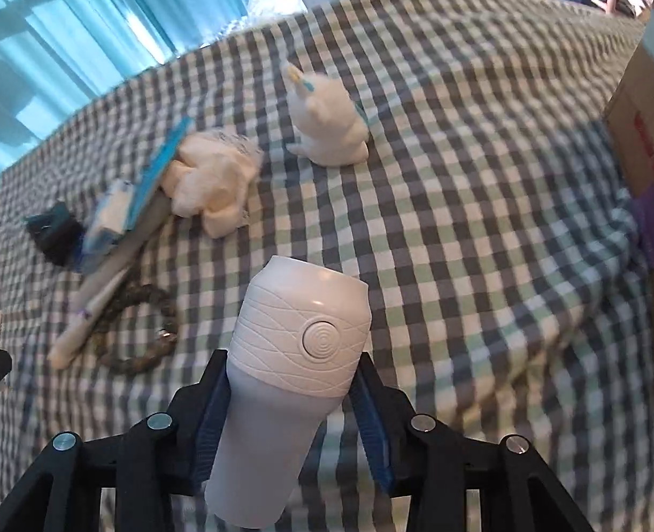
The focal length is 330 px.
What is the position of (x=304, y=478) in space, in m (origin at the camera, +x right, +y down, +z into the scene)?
(-0.009, 0.102, 0.135)

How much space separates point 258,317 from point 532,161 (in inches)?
7.65

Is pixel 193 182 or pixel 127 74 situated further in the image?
pixel 127 74

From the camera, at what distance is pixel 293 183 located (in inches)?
8.37

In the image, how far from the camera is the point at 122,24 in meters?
1.192

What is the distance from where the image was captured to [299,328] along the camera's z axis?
0.092m

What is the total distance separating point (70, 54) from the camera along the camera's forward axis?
0.906 metres

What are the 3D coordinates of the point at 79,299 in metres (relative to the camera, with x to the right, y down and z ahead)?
(-0.198, 0.026, 0.212)

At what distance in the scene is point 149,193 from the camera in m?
0.201

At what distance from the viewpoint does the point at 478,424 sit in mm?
132

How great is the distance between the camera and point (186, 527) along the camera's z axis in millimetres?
140

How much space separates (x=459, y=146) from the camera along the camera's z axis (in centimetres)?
19.1

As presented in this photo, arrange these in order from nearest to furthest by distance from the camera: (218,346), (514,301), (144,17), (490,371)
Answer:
(490,371), (514,301), (218,346), (144,17)

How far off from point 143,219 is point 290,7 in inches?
52.53

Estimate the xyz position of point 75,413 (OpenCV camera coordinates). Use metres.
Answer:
(-0.192, 0.115, 0.182)

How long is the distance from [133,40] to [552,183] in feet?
6.756

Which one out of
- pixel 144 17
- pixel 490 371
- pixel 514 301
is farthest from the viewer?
pixel 144 17

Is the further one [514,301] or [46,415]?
[46,415]

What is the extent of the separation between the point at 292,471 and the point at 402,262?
11.5cm

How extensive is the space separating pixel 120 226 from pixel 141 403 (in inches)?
4.87

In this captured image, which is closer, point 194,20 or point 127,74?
point 127,74

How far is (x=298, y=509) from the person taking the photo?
13.5cm

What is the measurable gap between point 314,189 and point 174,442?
171mm
